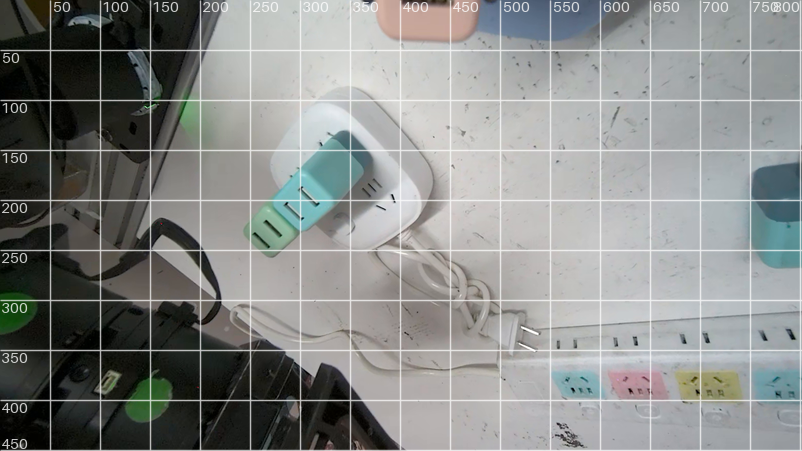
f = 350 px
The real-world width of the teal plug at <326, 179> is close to 2.5 cm.
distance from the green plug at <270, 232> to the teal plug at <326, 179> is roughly 5.8 cm
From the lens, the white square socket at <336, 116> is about 20.7 cm away.
